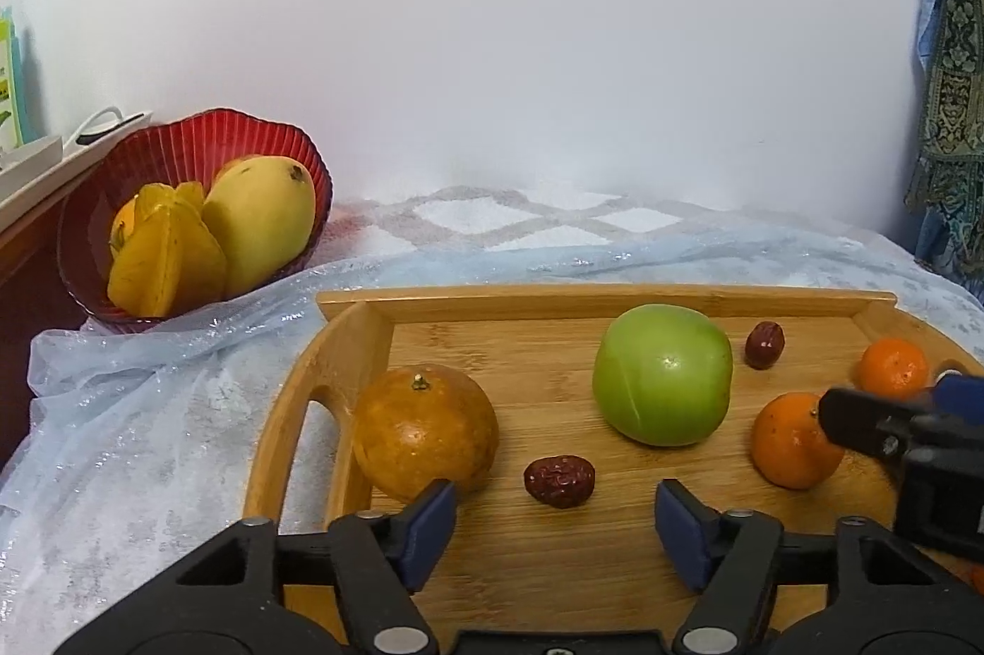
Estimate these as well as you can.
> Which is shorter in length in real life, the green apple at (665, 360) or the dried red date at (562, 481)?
the dried red date
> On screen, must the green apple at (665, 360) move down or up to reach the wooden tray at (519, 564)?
down
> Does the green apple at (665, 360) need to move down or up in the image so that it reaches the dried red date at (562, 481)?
down
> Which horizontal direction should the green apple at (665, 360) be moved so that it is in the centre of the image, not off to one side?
left
